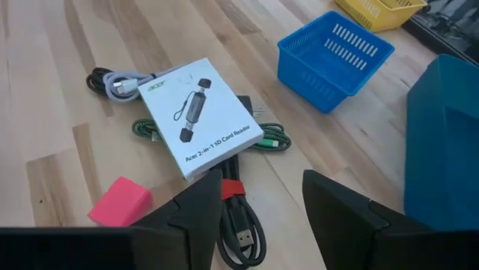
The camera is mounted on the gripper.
To reach the white Acer card-reader box at (208, 127), does the pink charger need to go left or right, judging by the image? Answer: Right.
Does the white Acer card-reader box at (208, 127) span more than 5 cm in width? Answer: Yes.
